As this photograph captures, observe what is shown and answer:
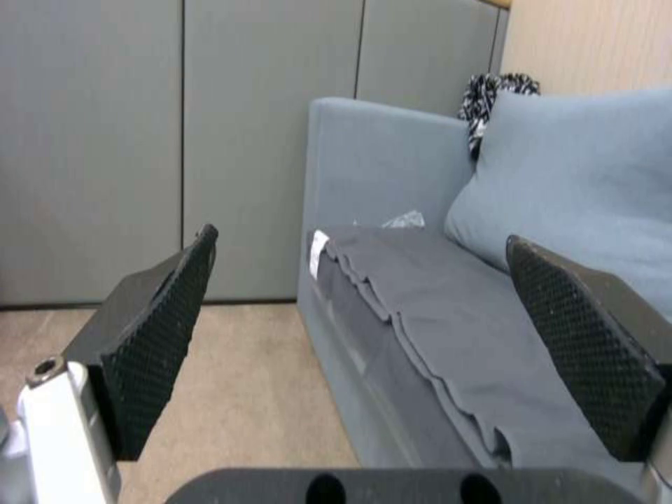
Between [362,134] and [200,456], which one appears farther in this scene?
[362,134]

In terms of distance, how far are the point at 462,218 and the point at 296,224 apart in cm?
56.0

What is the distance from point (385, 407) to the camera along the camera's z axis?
0.504 m

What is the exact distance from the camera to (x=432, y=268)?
742 millimetres

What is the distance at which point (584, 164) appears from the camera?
2.370 feet

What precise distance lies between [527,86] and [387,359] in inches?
36.77

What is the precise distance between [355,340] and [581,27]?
41.61 inches

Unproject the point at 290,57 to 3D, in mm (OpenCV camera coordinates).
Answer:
(-149, -471, 1099)

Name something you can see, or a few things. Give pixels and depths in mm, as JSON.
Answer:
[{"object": "sofa", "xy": [420, 328], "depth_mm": 486}]

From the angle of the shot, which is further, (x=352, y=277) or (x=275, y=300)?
(x=275, y=300)

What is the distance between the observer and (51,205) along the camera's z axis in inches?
38.46

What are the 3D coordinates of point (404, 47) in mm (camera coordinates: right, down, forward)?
(240, -543, 1211)

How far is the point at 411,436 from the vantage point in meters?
0.431

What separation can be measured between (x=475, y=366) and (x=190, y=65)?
3.285ft

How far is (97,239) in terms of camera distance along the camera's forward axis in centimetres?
103.2

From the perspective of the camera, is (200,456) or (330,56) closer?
(200,456)

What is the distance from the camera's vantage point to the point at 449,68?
128.2 cm

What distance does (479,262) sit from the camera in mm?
841
